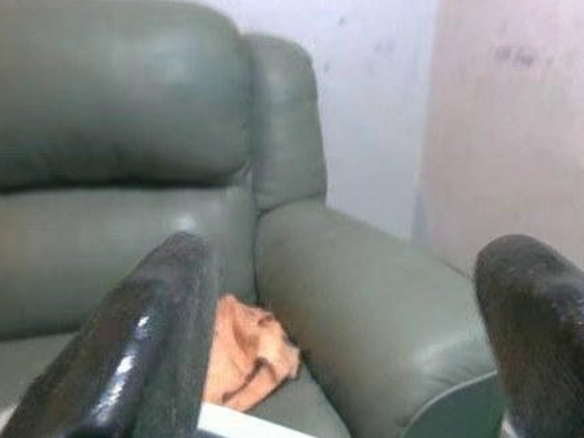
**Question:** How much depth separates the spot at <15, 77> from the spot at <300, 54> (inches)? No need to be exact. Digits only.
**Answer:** 10

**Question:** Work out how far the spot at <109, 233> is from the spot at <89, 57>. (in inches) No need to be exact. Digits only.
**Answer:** 12

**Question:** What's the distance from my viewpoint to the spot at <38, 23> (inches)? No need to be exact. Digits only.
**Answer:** 36

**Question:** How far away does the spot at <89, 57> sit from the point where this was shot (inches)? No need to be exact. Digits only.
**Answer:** 36

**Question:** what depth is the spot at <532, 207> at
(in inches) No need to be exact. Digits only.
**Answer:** 40

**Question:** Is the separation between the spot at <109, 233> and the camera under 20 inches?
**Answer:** no

